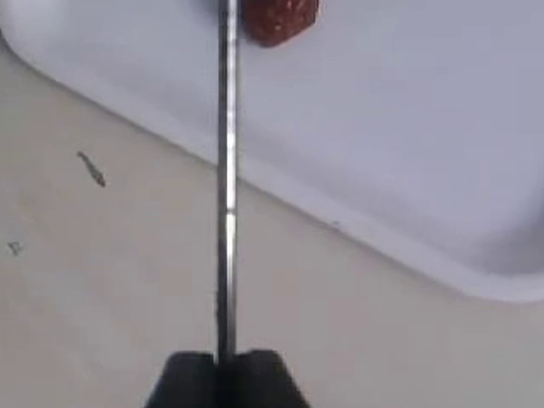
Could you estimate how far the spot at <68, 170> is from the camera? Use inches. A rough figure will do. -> 10in
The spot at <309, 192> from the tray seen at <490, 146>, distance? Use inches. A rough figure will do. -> 2in
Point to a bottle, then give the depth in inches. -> There isn't a bottle in this view.
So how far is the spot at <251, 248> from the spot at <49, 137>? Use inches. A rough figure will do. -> 3in
